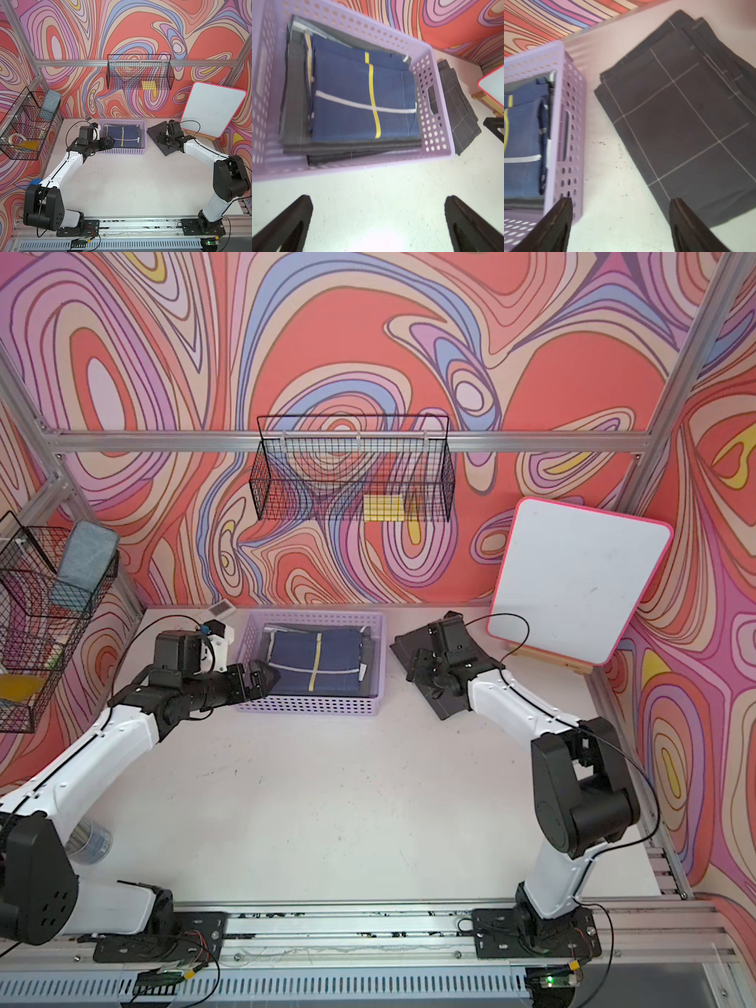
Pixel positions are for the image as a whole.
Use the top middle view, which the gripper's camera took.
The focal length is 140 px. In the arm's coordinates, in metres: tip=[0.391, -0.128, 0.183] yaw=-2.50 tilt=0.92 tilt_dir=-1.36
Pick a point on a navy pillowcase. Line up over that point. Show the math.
Navy pillowcase: at (363, 98)
Going straight down, the gripper lands at: (328, 188)
Gap right in the picture ≈ 0.039 m
Gap up in the picture ≈ 0.146 m
Picture right, in the arm's axes = (cos(yaw), sin(yaw)) = (cos(-2.50), sin(-2.50)) = (-0.801, -0.598)
Picture up, in the arm's axes = (-sin(yaw), cos(yaw)) = (0.598, -0.801)
Move = gap right * picture right + gap up * picture up = 0.039 * (-0.801, -0.598) + 0.146 * (0.598, -0.801) = (0.056, -0.140) m
Goal = tip + move = (0.391, -0.128) + (0.056, -0.140) = (0.447, -0.268) m
Length of the move = sqrt(0.056^2 + (-0.140)^2) = 0.151 m
Already lined up (within 0.02 m)? 0.151 >= 0.02, so no
